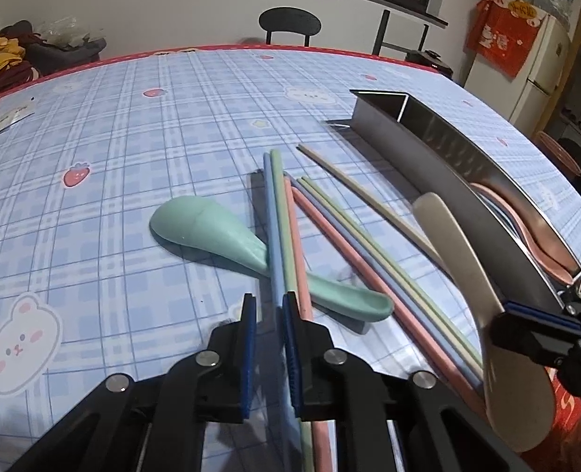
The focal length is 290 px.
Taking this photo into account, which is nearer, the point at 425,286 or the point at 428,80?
the point at 425,286

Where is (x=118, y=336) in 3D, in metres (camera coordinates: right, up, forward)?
(-0.083, -0.050, 0.117)

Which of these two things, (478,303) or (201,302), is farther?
(201,302)

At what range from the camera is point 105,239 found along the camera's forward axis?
150 mm

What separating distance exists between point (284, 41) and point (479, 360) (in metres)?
1.34

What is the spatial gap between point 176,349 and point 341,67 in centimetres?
50.1

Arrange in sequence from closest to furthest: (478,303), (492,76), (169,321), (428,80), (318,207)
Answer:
(478,303) < (169,321) < (318,207) < (428,80) < (492,76)

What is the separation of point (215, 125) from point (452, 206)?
0.716 ft

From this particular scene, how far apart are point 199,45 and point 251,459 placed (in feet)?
4.33

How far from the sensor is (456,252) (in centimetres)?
11.7

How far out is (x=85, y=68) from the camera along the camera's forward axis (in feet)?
1.12

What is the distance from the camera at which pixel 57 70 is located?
1.816ft

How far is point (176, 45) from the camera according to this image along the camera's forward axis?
0.94 m

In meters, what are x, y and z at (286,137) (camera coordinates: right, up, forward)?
(-0.002, 0.089, 0.252)

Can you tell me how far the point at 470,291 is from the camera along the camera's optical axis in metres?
0.11

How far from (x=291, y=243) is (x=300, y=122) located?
16.7cm

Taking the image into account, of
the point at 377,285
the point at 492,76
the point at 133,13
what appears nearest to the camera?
the point at 377,285

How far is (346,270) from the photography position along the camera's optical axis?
0.551 feet

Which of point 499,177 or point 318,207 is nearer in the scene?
point 318,207

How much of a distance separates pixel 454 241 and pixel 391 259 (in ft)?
0.19

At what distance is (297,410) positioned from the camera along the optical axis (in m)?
0.07

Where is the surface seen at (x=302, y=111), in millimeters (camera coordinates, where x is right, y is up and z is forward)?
(15, 135, 294)

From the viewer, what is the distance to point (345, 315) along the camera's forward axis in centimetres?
14.5
